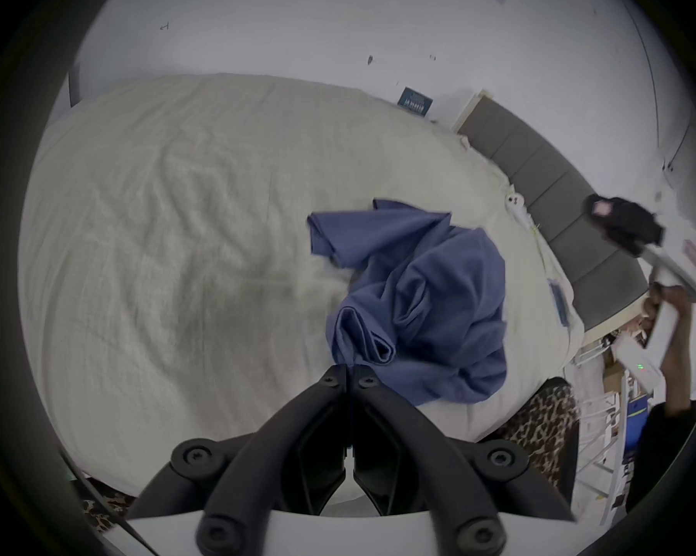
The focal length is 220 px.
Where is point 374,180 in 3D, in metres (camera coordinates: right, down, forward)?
(0.045, -0.166, 0.347)

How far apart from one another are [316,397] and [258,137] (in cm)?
39.4

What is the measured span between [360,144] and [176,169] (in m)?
0.349

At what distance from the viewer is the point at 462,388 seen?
0.655 ft

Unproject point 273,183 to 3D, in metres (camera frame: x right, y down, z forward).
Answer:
(-0.100, -0.126, 0.265)

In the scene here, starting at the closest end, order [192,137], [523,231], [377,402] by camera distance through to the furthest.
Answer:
[377,402] < [192,137] < [523,231]

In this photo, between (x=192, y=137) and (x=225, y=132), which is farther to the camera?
(x=225, y=132)

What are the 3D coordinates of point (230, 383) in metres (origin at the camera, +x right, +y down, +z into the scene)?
(-0.097, 0.087, 0.151)

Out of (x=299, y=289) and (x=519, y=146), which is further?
(x=519, y=146)

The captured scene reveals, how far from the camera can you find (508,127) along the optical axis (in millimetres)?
621

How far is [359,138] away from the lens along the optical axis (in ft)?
1.381

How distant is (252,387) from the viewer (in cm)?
15.7

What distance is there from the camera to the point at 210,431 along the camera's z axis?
12.4cm

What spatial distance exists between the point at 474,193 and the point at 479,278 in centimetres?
44.0

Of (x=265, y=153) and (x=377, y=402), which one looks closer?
(x=377, y=402)

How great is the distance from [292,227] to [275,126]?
267 millimetres

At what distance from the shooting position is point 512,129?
1.981ft

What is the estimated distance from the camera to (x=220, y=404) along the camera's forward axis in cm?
13.9

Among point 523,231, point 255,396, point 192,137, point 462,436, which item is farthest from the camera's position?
point 523,231

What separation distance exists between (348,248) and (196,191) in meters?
0.203

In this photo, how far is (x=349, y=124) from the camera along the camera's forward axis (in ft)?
1.473

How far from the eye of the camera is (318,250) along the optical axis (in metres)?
0.238

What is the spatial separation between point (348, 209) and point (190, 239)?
0.200 m
